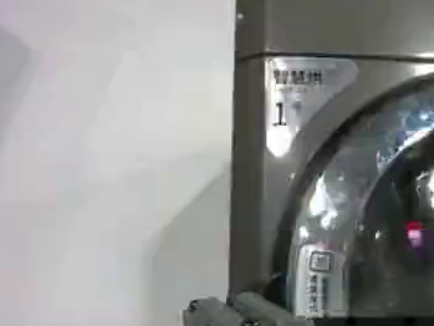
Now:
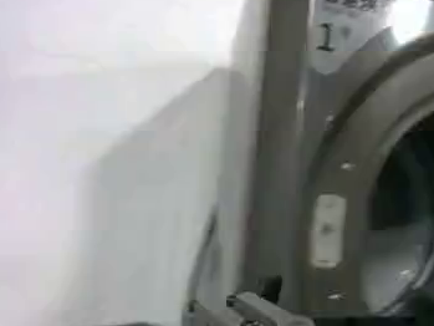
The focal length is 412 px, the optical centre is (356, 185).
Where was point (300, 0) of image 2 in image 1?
[256, 88]
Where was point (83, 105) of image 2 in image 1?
[136, 196]
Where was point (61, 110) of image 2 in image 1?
[118, 203]
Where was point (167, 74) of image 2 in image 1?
[203, 158]
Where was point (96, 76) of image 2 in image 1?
[144, 170]
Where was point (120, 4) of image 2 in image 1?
[159, 107]
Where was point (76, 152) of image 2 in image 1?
[132, 238]
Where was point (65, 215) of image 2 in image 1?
[126, 296]
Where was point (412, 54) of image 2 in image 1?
[363, 113]
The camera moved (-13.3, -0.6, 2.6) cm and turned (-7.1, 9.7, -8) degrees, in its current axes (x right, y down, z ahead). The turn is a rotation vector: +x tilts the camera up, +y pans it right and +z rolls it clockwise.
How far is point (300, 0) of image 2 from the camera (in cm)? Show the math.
Same point in image 1: (256, 88)
Lens distortion: small
Without the rotation = (256, 88) rotated by (7.1, -9.7, 8) degrees = (193, 5)
Parallax in x = 193 - 300 = -107 px
Pixels from centre = 193 - 356 = -163 px
Depth = (focal length × move right - pixels from centre × move ahead) / parallax = (412 × (-13.3) - (-163) × 2.6) / (-107) = (-5479.6 - (-423.8)) / (-107) = -5055.8 / (-107) = 47.3 cm
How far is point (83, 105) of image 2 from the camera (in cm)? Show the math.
Same point in image 1: (136, 196)
Lens distortion: small
Without the rotation = (136, 196) rotated by (7.1, -9.7, 8) degrees = (38, 103)
Parallax in x = 38 - 83 = -45 px
Pixels from centre = 38 - 356 = -318 px
Depth = (focal length × move right - pixels from centre × move ahead) / parallax = (412 × (-13.3) - (-318) × 2.6) / (-45) = (-5479.6 - (-826.8)) / (-45) = -4652.8 / (-45) = 103.4 cm
